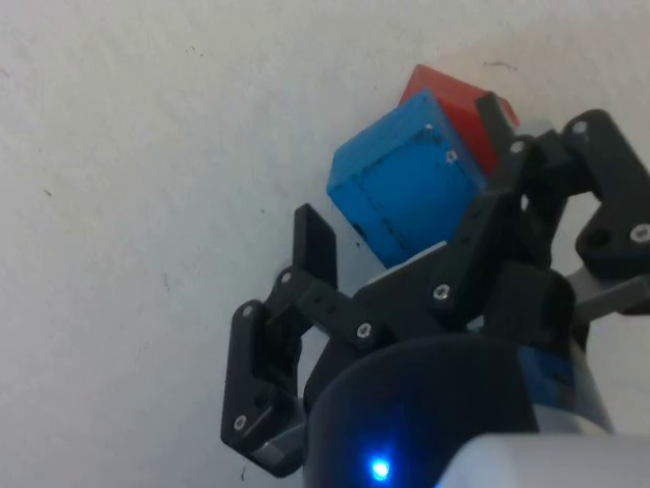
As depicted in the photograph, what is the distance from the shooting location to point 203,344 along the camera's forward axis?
40.7 centimetres

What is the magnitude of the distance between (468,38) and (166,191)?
0.181 meters

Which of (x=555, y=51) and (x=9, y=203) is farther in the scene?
(x=9, y=203)

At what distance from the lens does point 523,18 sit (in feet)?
0.962

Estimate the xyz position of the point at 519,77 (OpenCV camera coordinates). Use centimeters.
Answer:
(9.5, -8.1, 30.6)

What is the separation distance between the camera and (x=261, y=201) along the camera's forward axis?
35.2 cm

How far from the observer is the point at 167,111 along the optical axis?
33.1cm

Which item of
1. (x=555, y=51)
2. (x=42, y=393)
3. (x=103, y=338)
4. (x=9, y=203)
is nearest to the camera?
(x=555, y=51)

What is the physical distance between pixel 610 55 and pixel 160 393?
342 mm

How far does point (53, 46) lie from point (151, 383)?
224mm

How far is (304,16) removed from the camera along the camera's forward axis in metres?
0.302

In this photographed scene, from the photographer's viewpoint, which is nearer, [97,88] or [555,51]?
[555,51]

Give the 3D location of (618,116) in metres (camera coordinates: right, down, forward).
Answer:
(0.146, -0.063, 0.312)

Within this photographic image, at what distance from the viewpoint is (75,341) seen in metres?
0.415

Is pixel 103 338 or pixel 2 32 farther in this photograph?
pixel 103 338

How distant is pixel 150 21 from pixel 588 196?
9.54 inches

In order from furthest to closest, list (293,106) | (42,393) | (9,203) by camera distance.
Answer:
1. (42,393)
2. (9,203)
3. (293,106)

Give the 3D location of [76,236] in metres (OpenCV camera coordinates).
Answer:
(-0.149, -0.005, 0.374)

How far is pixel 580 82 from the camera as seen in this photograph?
30.5 cm

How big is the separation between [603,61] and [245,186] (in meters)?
0.192

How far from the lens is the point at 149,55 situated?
318 millimetres

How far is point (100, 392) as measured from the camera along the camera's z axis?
0.435 meters

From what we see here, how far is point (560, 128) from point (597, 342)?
0.141 meters
